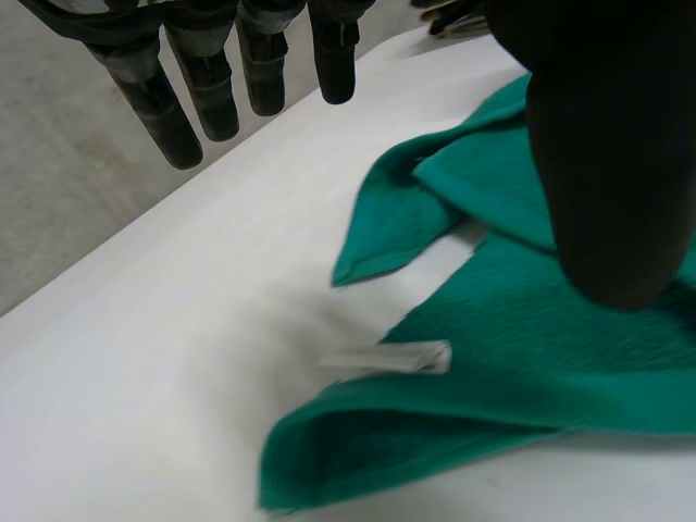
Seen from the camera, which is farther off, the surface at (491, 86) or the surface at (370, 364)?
the surface at (491, 86)
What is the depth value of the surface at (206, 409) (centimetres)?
about 23.4 cm
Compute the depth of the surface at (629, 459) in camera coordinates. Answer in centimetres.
about 13.4 cm
